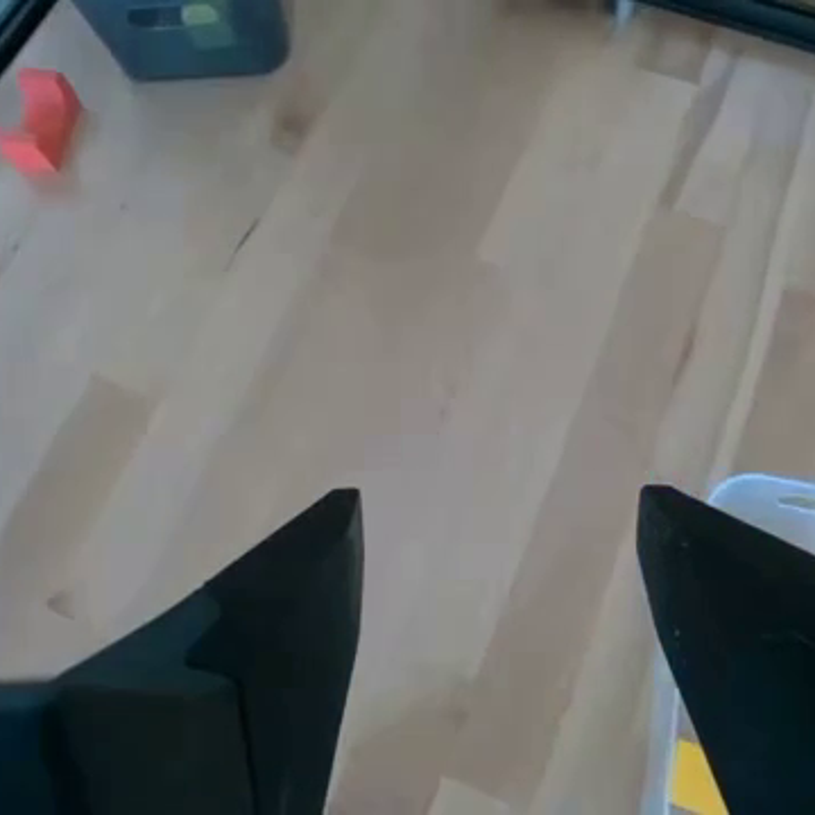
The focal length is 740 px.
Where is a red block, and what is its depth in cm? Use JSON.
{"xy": [32, 146], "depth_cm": 47.7}
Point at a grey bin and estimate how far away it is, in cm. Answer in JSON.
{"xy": [218, 37], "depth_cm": 49.6}
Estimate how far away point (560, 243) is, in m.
0.475
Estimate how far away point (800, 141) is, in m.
0.498
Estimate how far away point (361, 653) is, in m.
0.396
